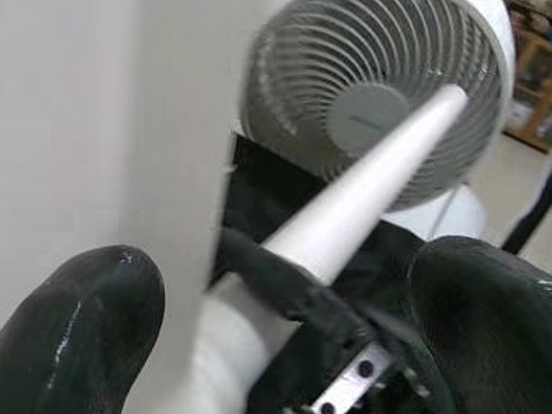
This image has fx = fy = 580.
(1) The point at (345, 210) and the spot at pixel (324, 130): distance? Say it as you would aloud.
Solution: twenty-seven centimetres
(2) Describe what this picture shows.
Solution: A close-up, slightly blurred view past two dark rounded gripper fingertips shows a white rod-like object in front of a round fan with a spiral grille, next to a pale flat surface.
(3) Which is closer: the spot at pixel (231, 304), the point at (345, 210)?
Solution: the spot at pixel (231, 304)
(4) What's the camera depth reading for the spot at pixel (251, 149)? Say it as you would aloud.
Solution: fifty-five centimetres
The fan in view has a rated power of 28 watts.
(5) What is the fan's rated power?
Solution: The fan's rated power is 28 watts.
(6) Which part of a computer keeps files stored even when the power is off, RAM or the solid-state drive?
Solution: The solid-state drive
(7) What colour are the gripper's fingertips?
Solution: The fingertips are black.
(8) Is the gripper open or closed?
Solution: It is open.
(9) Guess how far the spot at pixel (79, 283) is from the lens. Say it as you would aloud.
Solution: eight centimetres
